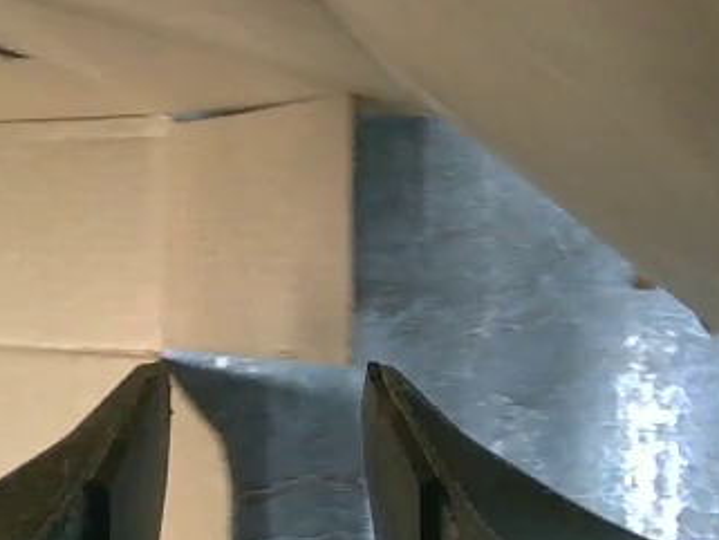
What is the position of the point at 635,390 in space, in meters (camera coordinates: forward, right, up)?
(0.190, 0.058, -0.026)

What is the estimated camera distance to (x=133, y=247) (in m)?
0.213

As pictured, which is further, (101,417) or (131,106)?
(131,106)

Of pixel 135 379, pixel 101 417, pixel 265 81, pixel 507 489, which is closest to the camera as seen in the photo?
pixel 507 489

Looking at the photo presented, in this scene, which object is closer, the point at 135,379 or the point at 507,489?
the point at 507,489

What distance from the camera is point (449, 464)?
4.00 inches

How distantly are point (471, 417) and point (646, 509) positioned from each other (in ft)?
0.133

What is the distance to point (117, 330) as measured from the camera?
0.214 metres

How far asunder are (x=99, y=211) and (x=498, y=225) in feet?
0.320

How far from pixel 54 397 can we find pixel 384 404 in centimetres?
12.1

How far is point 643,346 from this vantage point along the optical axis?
7.47 inches

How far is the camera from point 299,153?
202 millimetres

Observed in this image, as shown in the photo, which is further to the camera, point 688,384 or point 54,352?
point 54,352

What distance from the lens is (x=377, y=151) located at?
202mm

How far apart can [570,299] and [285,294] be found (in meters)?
0.063

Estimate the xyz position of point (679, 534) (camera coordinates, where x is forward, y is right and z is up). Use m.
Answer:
(0.188, 0.067, -0.055)

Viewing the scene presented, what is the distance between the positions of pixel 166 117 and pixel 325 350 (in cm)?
6.9

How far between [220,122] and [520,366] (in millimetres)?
90

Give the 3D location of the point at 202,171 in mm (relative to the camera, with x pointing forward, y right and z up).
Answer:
(209, -38, 24)

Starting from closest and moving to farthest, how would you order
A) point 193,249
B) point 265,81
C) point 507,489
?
point 507,489
point 265,81
point 193,249

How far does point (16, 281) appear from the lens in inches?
8.66

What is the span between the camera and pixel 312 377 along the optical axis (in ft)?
0.673

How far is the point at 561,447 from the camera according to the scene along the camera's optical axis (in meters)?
0.193
